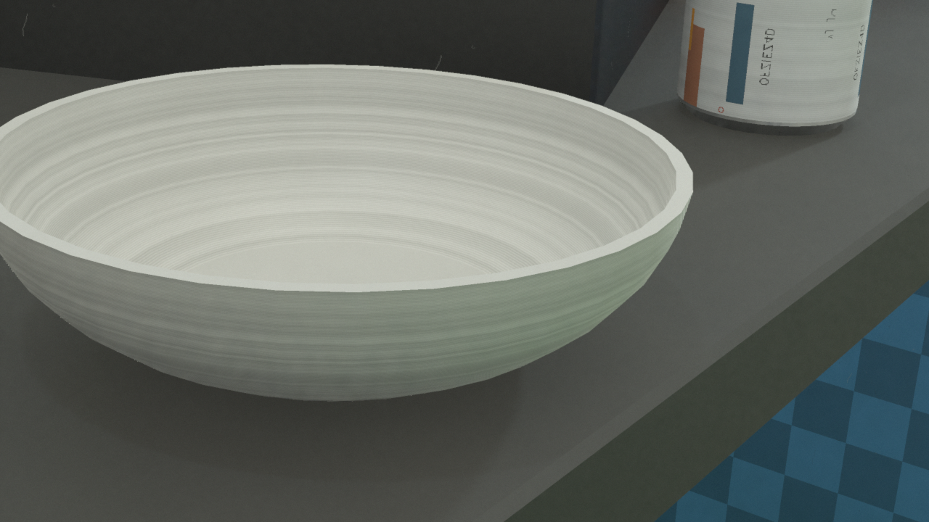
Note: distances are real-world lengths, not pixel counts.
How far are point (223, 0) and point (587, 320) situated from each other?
226mm

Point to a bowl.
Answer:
(334, 217)

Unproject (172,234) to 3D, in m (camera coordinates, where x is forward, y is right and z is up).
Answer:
(0.300, -0.061, 0.005)

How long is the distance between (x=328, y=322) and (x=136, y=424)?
5.0 cm

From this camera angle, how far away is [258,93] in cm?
32.2

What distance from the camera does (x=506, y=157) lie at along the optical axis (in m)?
0.32

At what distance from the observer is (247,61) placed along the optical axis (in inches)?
16.87

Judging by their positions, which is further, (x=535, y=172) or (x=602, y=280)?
(x=535, y=172)

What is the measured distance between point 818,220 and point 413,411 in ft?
0.46

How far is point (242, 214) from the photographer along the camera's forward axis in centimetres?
31.2

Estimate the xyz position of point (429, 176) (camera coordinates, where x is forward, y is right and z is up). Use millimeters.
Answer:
(321, -8, 19)

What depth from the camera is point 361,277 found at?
29.4 centimetres

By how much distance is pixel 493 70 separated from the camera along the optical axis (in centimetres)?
41.1

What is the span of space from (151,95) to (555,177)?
8.8 cm

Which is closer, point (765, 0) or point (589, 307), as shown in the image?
point (589, 307)

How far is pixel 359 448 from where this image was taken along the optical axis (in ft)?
0.78

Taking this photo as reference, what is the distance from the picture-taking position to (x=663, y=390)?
264 mm

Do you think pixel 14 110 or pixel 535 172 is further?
pixel 14 110
